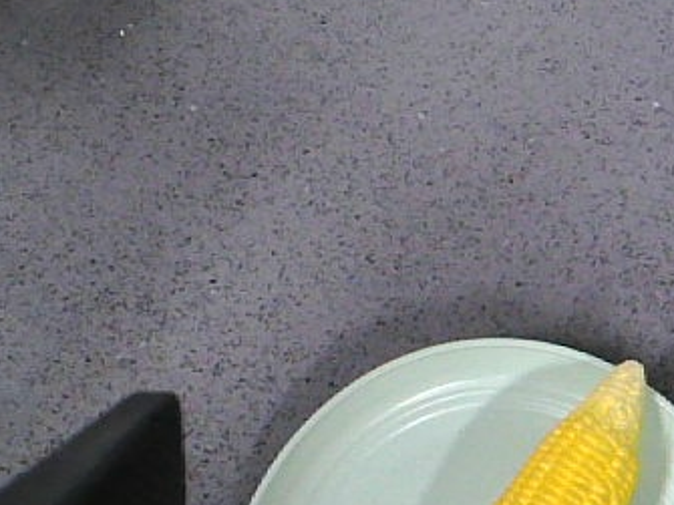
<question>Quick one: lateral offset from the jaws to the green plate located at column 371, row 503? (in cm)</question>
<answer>From here, 4.2 centimeters left.</answer>
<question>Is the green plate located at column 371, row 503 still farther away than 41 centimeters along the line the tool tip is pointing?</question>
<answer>no</answer>
